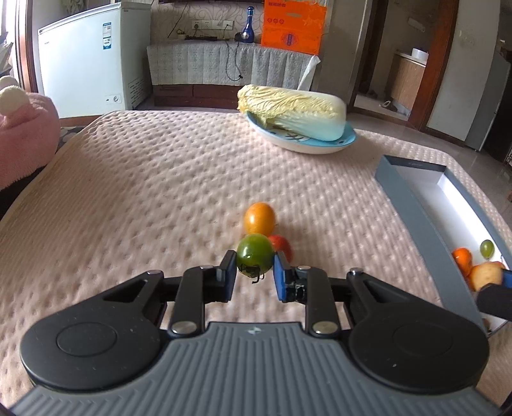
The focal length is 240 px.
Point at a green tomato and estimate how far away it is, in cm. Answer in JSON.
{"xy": [255, 252], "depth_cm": 14.0}
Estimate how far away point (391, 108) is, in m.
2.534
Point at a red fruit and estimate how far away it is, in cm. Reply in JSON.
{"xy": [281, 242], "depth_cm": 20.3}
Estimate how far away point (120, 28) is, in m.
1.033
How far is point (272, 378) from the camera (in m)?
0.043
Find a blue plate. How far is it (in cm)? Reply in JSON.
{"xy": [315, 149], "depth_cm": 35.1}
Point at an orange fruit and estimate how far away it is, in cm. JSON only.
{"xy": [260, 215], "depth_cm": 22.6}
